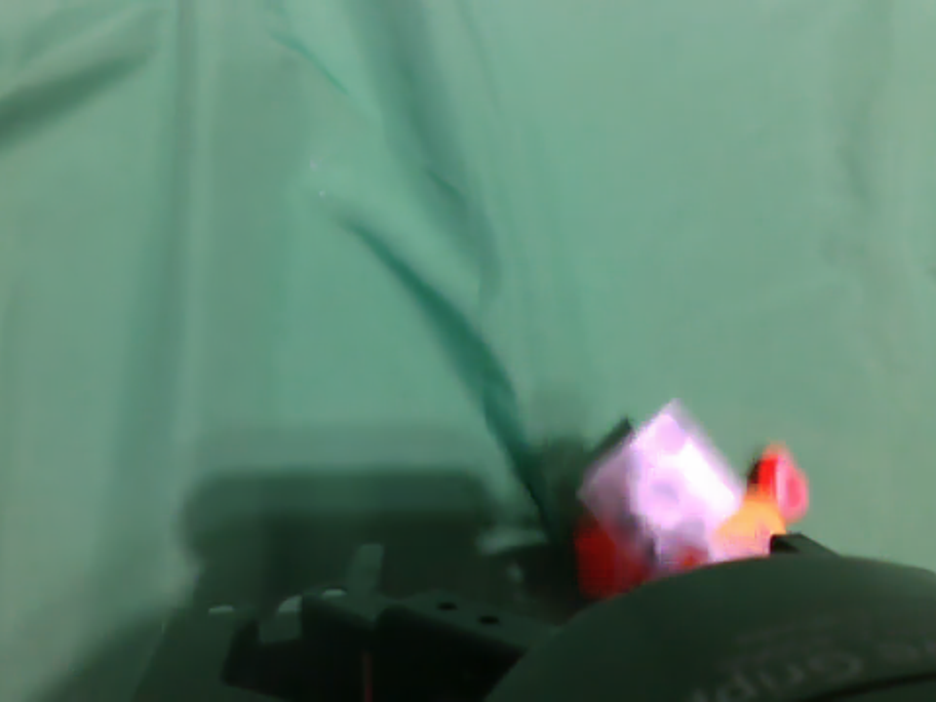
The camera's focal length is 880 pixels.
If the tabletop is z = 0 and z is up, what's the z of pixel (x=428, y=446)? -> around 0.000 metres
